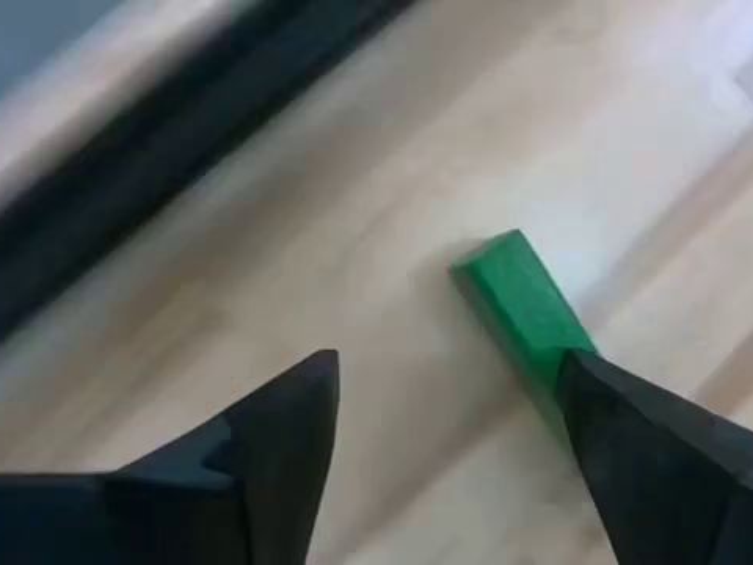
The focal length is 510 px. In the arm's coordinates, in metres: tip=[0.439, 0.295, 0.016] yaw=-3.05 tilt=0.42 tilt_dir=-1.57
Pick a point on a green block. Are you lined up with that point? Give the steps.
Green block: at (523, 306)
Where the gripper would land: (446, 366)
Error right in the image: about 0.016 m
Error up in the image: about 0.016 m
Image right, in the arm's axes = (cos(yaw), sin(yaw)) = (cos(-3.05), sin(-3.05)) = (-0.996, -0.091)
Image up, in the arm's axes = (-sin(yaw), cos(yaw)) = (0.091, -0.996)
Move = error right * image right + error up * image up = 0.016 * (-0.996, -0.091) + 0.016 * (0.091, -0.996) = (-0.014, -0.017) m
Goal = tip + move = (0.439, 0.295) + (-0.014, -0.017) = (0.425, 0.278) m
Length of the move = sqrt((-0.014)^2 + (-0.017)^2) = 0.022 m
Lined up (within 0.02 m)? 0.022 >= 0.02, so no
